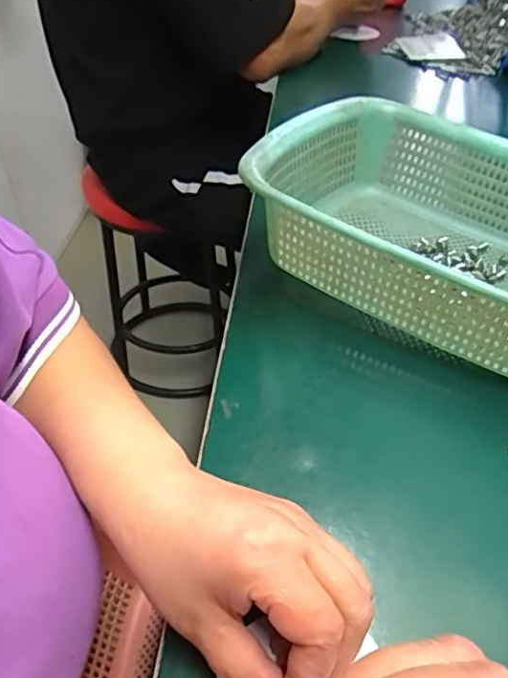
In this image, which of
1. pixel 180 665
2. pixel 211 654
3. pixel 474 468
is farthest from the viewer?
pixel 474 468

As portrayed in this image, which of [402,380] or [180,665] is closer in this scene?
[180,665]

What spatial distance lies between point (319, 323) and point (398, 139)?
20.0 centimetres

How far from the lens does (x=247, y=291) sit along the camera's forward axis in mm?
461

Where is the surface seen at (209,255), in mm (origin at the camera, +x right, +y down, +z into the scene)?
(-90, -164, 1225)

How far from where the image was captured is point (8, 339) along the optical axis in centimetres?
28.7

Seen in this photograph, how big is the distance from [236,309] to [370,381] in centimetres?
11.4

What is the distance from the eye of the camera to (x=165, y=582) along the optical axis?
0.217 meters

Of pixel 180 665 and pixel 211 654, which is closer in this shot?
pixel 211 654

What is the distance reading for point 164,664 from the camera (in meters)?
0.231

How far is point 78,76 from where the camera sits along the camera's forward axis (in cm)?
101.0

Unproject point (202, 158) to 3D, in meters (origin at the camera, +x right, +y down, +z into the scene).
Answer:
(-0.080, -0.285, 0.986)

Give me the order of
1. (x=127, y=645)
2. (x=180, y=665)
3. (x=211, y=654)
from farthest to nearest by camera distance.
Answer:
(x=127, y=645) > (x=180, y=665) > (x=211, y=654)

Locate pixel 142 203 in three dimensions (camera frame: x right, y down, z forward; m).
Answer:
(-0.202, -0.241, 1.114)

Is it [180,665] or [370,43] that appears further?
[370,43]

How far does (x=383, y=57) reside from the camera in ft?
3.327

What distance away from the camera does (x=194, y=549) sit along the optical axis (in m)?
0.213

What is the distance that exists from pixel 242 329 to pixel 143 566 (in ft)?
0.719

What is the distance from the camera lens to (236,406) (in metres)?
0.350

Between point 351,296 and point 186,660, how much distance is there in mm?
264

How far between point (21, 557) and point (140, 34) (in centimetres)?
87.4

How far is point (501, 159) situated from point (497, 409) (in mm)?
243

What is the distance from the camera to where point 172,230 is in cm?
113.1
